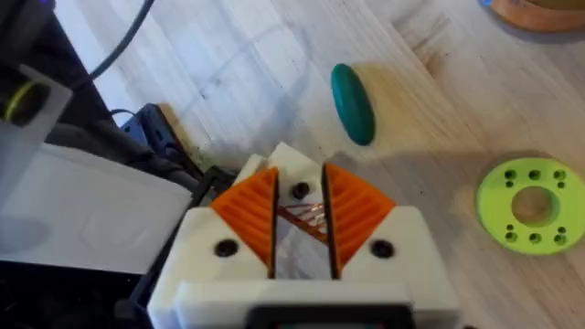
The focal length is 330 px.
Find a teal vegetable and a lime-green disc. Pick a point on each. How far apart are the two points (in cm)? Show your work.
Teal vegetable: at (351, 103), depth ≈ 33.9 cm
Lime-green disc: at (501, 203), depth ≈ 31.1 cm
Offset across the image ≈ 16.6 cm
Depth offset = 33.9 − 31.1 = 2.8 cm
Total distance = √(offset across the image² + depth offset²) = √(16.6² + 2.8²) = 16.8 cm
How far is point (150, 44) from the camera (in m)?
0.444
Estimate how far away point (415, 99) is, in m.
0.349
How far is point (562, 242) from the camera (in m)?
0.299
